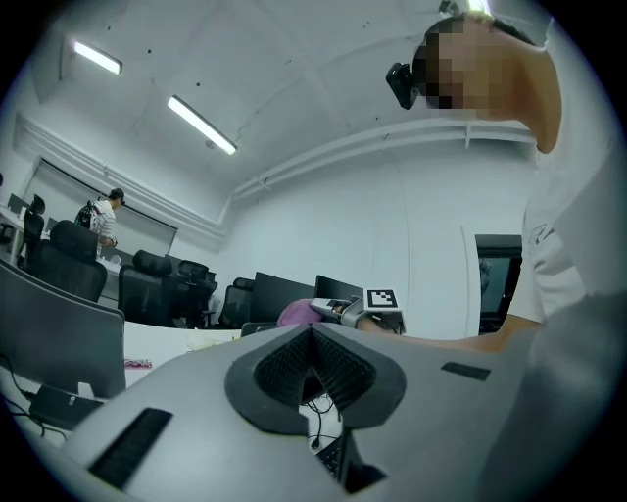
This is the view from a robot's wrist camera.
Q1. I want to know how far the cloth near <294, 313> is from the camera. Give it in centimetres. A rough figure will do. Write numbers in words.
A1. thirty-two centimetres

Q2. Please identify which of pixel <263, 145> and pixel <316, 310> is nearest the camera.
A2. pixel <316, 310>

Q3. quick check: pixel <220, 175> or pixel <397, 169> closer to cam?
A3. pixel <397, 169>

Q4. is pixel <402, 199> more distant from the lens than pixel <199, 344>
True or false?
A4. true

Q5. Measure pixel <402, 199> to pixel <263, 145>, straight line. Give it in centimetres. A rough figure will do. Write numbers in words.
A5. two hundred forty-eight centimetres

